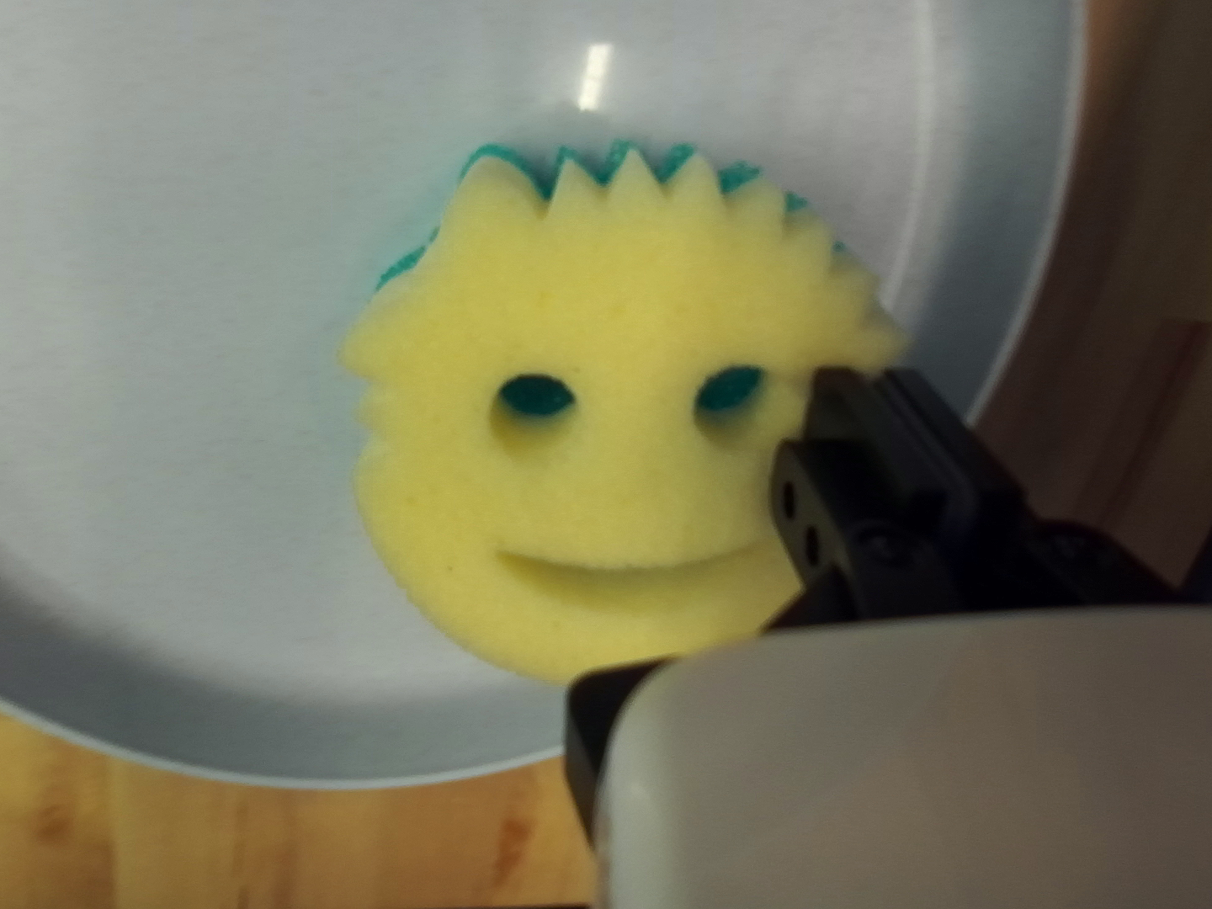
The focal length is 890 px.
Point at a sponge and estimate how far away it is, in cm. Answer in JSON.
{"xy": [613, 320], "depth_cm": 14.5}
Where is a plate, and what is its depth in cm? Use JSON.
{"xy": [91, 388], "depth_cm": 18.0}
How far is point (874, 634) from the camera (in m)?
0.078
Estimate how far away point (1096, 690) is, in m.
0.072
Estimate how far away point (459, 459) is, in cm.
15.3
